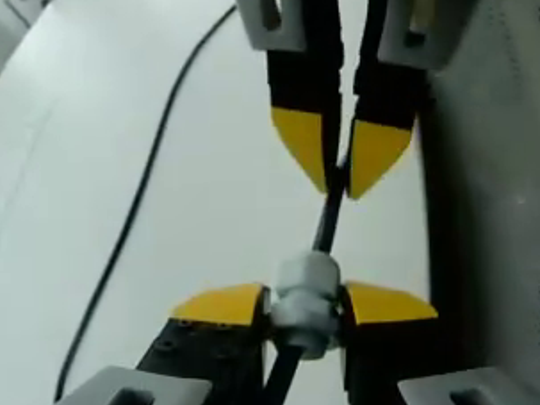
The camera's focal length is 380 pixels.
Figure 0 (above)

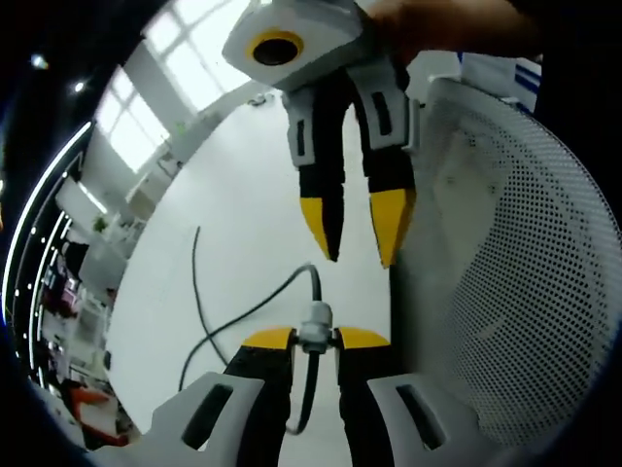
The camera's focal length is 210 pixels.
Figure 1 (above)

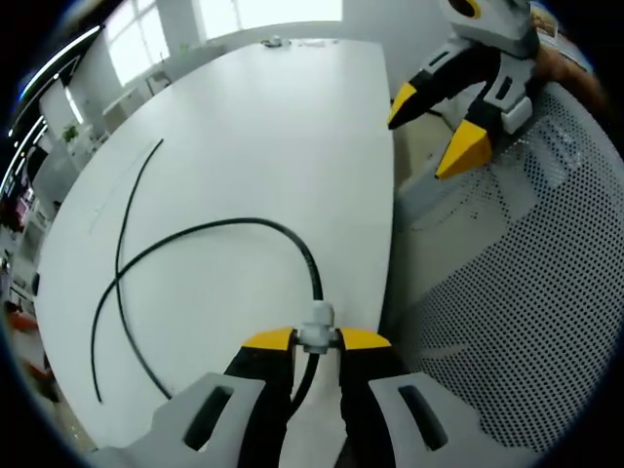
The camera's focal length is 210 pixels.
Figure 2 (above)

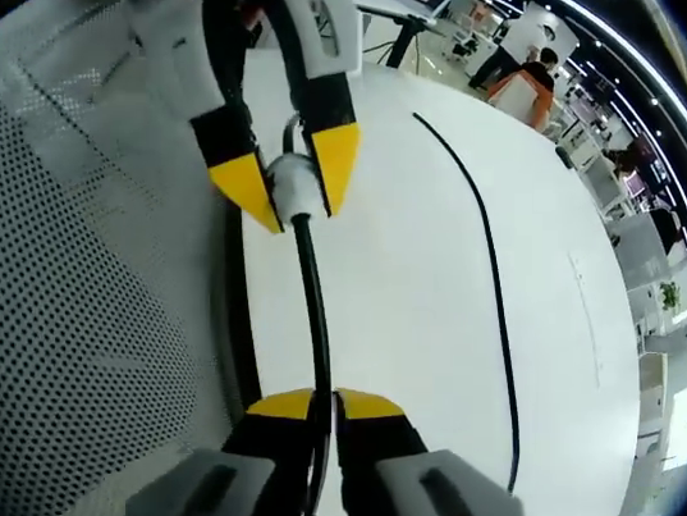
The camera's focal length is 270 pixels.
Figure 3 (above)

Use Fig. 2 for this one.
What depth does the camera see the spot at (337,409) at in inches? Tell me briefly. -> 5.4 inches, roughly.
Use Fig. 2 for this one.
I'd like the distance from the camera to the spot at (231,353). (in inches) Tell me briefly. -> 6.4 inches from the camera.
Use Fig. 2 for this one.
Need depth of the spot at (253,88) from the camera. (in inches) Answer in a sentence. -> It's roughly 18.2 inches from the lens.
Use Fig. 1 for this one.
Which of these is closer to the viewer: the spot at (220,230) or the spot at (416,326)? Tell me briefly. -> the spot at (416,326)
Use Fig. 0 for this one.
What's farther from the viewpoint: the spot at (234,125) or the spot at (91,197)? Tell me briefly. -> The spot at (91,197), I'd say.
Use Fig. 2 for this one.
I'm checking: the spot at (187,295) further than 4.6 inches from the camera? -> Yes
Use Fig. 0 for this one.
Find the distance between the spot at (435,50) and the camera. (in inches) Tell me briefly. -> Roughly 3.7 inches from the viewpoint.
